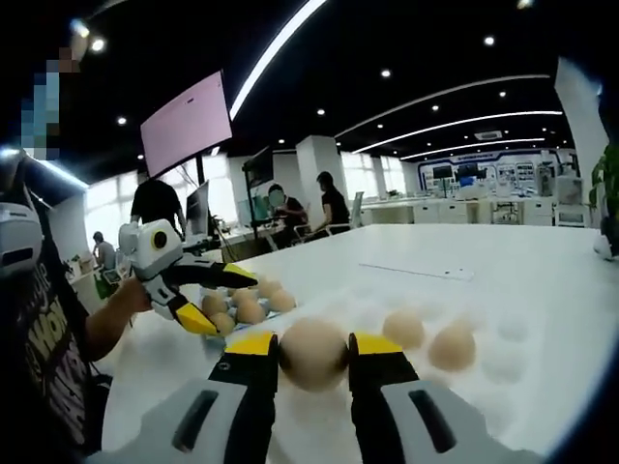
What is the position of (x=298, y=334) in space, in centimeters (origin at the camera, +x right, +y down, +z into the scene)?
(-0.8, 5.1, 9.9)

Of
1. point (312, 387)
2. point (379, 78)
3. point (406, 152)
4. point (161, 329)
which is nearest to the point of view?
point (312, 387)

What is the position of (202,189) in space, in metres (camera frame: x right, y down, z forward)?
(-0.494, -0.221, 0.797)

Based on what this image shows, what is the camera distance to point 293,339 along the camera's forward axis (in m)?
0.097

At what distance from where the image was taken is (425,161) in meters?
5.856

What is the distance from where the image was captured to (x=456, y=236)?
0.586 metres

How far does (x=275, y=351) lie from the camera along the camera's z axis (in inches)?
3.56

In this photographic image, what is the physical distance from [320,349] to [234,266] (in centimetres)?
19.6

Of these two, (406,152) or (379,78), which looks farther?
(406,152)

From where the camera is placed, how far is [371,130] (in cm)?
444.1

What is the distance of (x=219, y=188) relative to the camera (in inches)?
170.36

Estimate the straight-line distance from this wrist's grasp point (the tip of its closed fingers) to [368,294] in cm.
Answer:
16.9

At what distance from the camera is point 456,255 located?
1.354 feet

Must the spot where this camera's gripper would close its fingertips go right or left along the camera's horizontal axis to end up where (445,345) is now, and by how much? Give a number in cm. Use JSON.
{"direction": "right", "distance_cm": 9.2}

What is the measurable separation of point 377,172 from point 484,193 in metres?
4.203

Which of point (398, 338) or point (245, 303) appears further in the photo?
point (245, 303)

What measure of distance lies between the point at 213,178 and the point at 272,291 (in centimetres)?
479.9

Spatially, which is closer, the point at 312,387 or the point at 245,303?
the point at 312,387

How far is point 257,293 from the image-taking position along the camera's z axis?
1.082ft

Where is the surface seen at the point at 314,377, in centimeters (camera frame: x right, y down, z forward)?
(0.1, 6.8, 8.4)

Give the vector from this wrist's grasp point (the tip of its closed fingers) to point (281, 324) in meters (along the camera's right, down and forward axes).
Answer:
(-0.049, 0.048, 0.104)

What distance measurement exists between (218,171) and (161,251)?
4870mm

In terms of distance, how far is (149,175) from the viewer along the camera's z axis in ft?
2.672

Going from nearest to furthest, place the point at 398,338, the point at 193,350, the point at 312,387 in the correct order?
the point at 312,387 < the point at 398,338 < the point at 193,350

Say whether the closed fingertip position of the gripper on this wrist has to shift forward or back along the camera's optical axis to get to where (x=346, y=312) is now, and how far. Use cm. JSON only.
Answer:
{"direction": "forward", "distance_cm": 11.1}

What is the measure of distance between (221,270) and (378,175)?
642.3 cm

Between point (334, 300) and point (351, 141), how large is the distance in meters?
5.670
